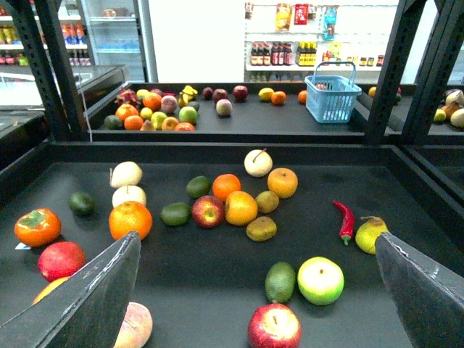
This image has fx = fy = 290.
Input: Hey, could you tell me where the red chili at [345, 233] sits relative to the gripper camera? Give me x, y, z in cm, with the axes defined as x right, y down, z forward.
Output: (26.5, 13.1, 67.3)
Input: Identify the peach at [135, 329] and give its position relative to the camera as x, y, z in cm, using the axes x right, y down, z forward.
Output: (-14.7, 23.2, 43.8)
